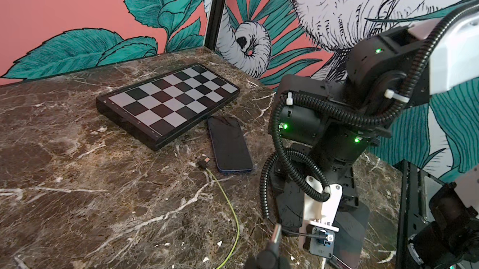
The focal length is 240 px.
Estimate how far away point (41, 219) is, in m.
0.29
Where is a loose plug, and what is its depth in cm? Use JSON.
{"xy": [204, 162], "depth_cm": 43.7}
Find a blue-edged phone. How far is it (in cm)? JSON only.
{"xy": [230, 143], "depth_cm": 49.8}
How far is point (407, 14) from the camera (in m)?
0.57
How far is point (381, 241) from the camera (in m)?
0.45
